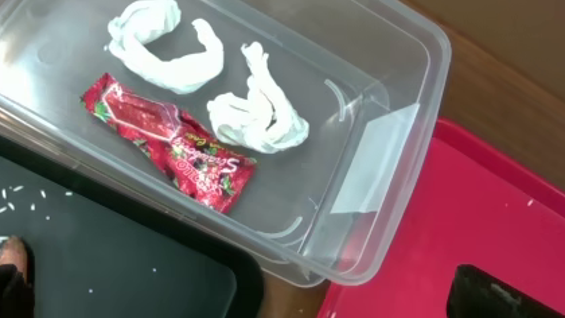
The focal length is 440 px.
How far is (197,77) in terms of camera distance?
324 mm

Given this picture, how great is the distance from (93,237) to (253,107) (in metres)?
0.150

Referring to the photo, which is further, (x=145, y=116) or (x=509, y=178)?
(x=509, y=178)

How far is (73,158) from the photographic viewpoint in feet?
0.972

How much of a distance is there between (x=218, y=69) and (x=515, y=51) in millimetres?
300

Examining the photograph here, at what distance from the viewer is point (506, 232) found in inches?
16.06

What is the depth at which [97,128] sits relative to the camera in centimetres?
31.1

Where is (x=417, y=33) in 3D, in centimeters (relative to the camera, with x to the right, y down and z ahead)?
(9.2, -8.7, 30.5)

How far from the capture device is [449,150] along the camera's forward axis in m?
0.409

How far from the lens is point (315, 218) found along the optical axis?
35.0cm

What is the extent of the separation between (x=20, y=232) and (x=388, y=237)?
23.9cm

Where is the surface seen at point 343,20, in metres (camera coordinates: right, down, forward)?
(0.046, -0.105, 0.331)

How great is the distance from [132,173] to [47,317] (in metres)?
0.127

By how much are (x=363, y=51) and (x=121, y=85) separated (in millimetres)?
192

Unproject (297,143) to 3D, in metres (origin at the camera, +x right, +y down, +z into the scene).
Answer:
(0.011, -0.012, 0.344)

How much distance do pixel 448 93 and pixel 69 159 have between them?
0.340 m

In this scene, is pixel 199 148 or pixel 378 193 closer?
pixel 378 193

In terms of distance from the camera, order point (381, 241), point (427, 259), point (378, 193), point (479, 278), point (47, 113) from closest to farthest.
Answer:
point (479, 278), point (381, 241), point (378, 193), point (47, 113), point (427, 259)

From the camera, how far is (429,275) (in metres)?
0.374

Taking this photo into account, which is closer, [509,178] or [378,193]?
[378,193]

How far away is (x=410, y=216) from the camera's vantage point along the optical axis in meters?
0.381

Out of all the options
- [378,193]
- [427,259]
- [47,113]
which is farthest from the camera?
[427,259]

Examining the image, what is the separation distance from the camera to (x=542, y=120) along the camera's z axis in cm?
45.6
